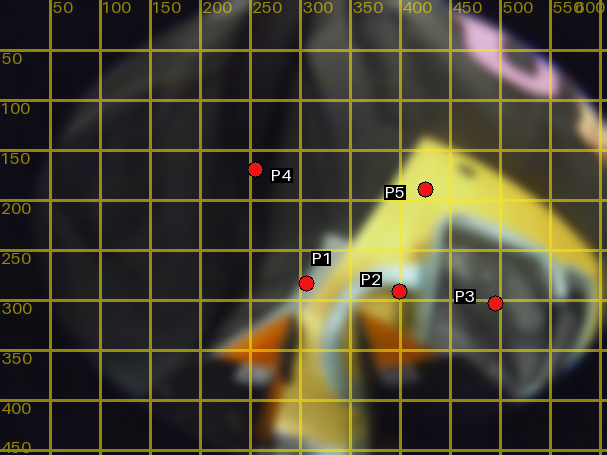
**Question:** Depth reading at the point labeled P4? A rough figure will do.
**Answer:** 45 cm

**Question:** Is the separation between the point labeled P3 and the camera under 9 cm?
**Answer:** No

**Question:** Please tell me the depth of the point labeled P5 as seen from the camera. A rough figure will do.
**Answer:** 28 cm

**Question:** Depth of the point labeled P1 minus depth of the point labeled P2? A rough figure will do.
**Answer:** 57 cm

